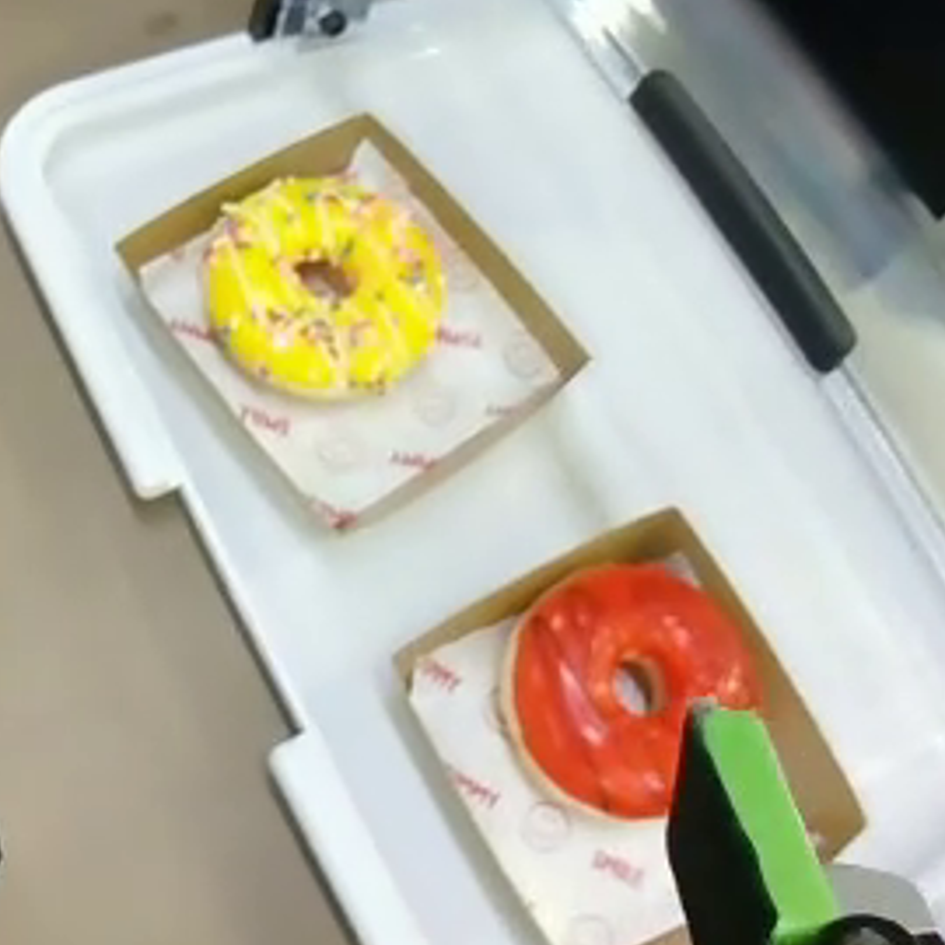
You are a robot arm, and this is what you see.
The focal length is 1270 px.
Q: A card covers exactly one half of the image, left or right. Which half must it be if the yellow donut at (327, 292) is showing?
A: Right
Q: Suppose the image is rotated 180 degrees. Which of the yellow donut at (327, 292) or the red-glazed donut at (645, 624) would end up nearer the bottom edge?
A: The yellow donut
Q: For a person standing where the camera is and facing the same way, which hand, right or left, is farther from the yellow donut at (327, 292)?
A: Right
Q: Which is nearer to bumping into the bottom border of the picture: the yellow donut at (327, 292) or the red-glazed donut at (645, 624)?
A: The red-glazed donut
